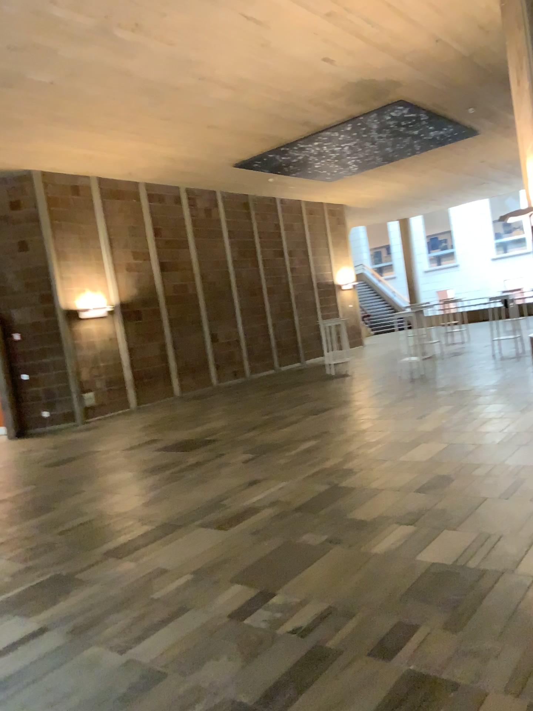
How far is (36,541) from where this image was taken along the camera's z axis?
4.54m

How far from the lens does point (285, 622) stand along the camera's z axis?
2.81 m

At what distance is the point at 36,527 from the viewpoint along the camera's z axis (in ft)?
15.9

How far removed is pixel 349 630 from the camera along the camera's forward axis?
264 centimetres

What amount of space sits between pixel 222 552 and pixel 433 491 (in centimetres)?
161

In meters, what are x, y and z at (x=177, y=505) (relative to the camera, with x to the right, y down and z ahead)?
(-0.74, 1.25, 4.85)

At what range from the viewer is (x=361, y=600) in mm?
2906

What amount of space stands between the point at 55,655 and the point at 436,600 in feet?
6.03

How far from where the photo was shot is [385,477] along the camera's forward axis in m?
4.78

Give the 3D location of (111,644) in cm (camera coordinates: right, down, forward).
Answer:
(-76, 140, 284)

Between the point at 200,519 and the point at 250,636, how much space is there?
179cm

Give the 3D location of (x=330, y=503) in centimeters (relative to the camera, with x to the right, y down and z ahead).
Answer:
(47, 112, 441)

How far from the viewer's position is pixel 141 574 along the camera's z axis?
3.63 m

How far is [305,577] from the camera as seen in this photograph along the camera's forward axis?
325cm

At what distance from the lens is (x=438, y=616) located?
2.65 meters
